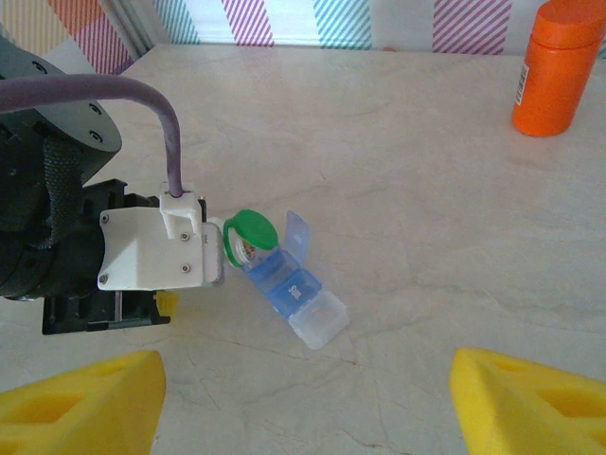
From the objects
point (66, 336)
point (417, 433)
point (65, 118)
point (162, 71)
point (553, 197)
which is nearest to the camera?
point (65, 118)

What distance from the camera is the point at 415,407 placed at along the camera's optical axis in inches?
9.67

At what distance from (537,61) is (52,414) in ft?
1.29

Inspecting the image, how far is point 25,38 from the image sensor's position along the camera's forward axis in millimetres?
623

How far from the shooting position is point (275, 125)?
0.48 m

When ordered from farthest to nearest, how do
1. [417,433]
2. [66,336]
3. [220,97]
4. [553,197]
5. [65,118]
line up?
1. [220,97]
2. [66,336]
3. [553,197]
4. [417,433]
5. [65,118]

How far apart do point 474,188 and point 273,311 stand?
21.7 cm

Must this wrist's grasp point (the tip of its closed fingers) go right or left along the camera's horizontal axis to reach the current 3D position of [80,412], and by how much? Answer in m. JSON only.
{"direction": "left", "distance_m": 0.039}

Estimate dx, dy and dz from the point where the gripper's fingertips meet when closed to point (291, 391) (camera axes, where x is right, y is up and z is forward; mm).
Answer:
(-7, -84, 178)

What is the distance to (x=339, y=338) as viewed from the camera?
287mm

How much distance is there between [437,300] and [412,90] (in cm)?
28.6

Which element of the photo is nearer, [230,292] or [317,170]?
[230,292]

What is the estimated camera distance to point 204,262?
0.23 meters

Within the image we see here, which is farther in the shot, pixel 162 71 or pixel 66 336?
pixel 162 71

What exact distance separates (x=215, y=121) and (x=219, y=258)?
0.33 metres

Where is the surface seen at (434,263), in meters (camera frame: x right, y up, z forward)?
(0.112, -0.029, 0.307)

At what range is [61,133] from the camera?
6.28 inches

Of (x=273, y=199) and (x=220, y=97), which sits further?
(x=220, y=97)

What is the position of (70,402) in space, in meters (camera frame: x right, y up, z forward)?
(-0.043, -0.033, 0.070)

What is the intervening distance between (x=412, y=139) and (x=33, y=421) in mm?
400

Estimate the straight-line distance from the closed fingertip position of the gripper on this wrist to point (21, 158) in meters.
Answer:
0.16

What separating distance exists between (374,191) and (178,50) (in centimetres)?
54.7

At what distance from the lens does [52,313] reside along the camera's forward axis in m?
0.25

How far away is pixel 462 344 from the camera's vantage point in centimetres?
26.3

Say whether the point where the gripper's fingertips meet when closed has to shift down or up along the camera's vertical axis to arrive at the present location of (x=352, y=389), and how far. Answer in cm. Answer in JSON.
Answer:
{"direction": "down", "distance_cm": 7.8}

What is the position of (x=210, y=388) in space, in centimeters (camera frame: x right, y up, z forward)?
(-6.8, -12.3, 28.7)

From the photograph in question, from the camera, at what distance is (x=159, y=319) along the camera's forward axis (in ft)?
0.91
